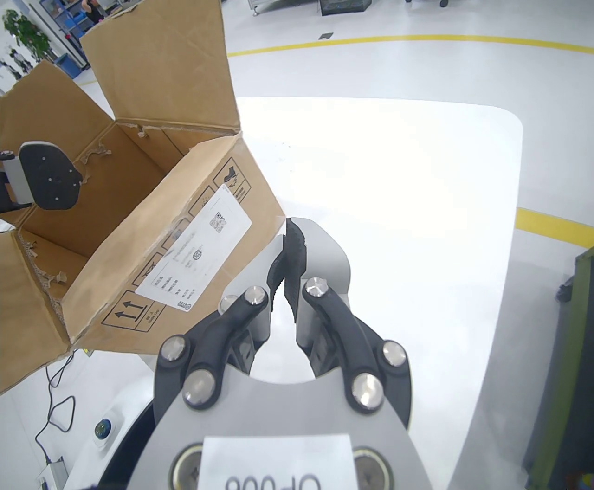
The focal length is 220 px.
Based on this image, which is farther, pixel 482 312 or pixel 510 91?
pixel 510 91

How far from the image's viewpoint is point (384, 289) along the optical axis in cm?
26.1

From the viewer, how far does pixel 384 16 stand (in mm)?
1789

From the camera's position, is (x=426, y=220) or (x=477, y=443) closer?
(x=426, y=220)

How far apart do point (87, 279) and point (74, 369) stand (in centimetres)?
143.7

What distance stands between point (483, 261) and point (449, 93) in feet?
4.740

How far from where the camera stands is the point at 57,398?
104.2 centimetres

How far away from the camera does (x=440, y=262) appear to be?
254 mm

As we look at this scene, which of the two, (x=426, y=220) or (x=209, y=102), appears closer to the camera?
(x=209, y=102)

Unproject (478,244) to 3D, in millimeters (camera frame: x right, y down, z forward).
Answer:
(226, 6, 249)

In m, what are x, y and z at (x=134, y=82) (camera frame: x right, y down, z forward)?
(-0.191, -0.198, 0.267)

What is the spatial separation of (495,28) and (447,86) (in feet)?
2.704

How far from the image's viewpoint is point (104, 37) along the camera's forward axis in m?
0.240

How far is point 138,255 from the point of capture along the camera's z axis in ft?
0.613

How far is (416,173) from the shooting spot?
319 mm

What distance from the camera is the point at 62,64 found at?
13.696ft

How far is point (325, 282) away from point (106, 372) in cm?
145.1

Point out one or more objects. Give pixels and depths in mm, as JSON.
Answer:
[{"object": "box", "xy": [138, 231], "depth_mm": 208}]
